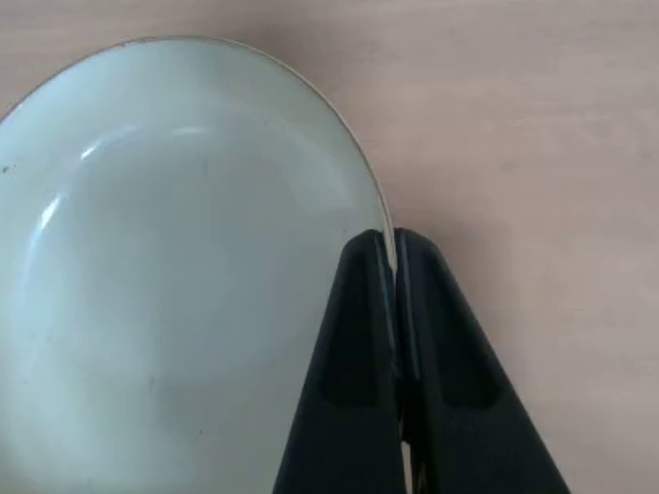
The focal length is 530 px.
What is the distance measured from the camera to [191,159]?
16.3cm

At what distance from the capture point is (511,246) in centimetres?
16.9

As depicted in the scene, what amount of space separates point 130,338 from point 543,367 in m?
0.125

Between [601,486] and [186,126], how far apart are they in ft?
0.519

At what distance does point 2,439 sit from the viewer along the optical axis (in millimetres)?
151

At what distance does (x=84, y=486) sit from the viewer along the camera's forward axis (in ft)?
0.488

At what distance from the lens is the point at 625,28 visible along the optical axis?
0.622 ft

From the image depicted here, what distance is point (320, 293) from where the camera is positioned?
0.148 metres

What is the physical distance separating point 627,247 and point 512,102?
64 mm

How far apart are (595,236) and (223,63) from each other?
124 millimetres

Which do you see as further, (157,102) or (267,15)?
(267,15)

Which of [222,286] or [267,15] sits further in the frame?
[267,15]

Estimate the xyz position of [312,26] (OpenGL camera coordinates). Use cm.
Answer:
(-0.7, 8.9, -21.6)

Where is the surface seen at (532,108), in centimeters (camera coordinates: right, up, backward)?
(7.2, 4.9, -18.5)

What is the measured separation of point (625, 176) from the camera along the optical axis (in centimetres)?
17.0

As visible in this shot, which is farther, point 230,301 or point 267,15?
point 267,15

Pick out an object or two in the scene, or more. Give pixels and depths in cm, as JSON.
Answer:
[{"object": "small bowl", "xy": [142, 278], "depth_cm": 16.5}]

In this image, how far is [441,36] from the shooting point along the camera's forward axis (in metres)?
0.203
